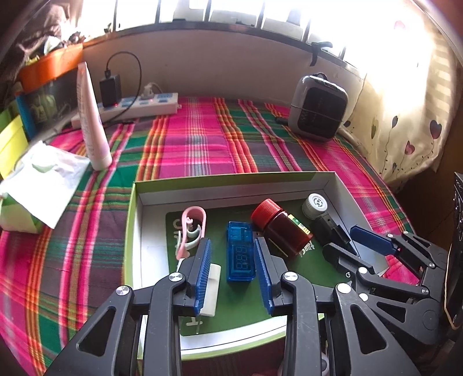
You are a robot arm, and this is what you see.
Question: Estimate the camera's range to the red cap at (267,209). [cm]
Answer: 15.8 cm

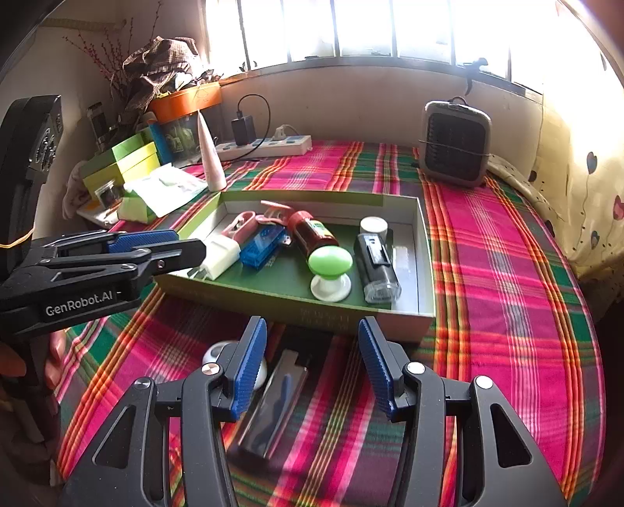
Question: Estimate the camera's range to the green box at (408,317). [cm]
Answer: 13.5 cm

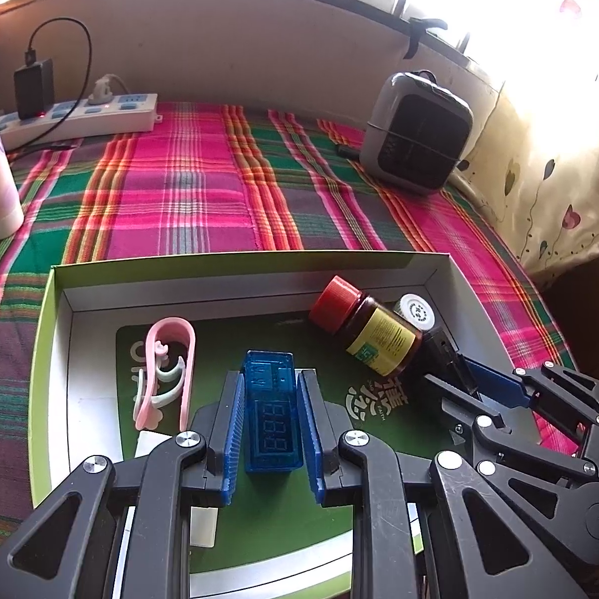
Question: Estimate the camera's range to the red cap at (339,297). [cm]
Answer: 14.6 cm

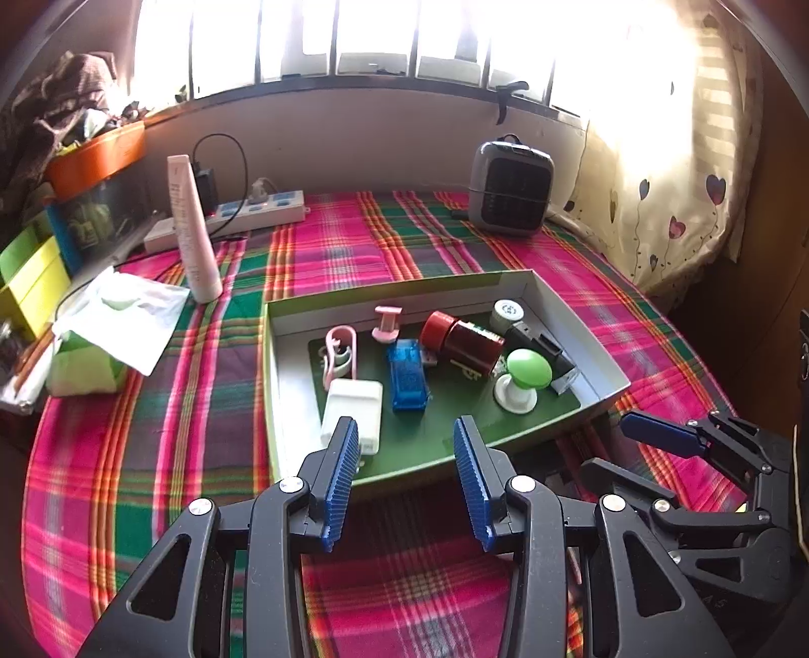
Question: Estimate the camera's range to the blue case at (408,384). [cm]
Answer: 19.6 cm

